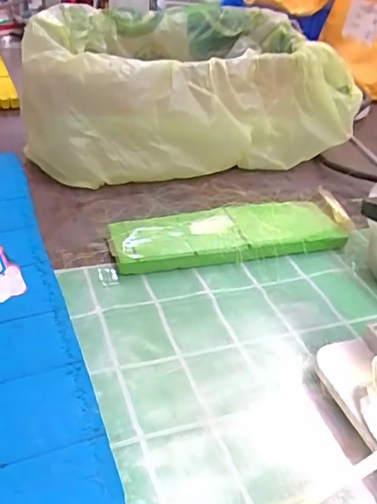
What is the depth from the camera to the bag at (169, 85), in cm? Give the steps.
Opposite edges: (20, 95), (362, 95)
Actual size across the line of sight: about 33.1 cm
Size in pixels = 362 - 20 = 342 px
Focal length: about 490 px
Distance from the camera = focal length * actual size / size in pixels = 490 * 33.1 / 342 = 47.4 cm
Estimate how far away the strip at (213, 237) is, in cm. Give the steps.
Opposite edges: (110, 252), (338, 223)
Actual size across the line of sight: about 17.4 cm
Size in pixels = sqrt((338 - 110)^2 + (252 - 223)^2) = 230 px
Distance from the camera = focal length * actual size / size in pixels = 490 * 17.4 / 230 = 37.1 cm
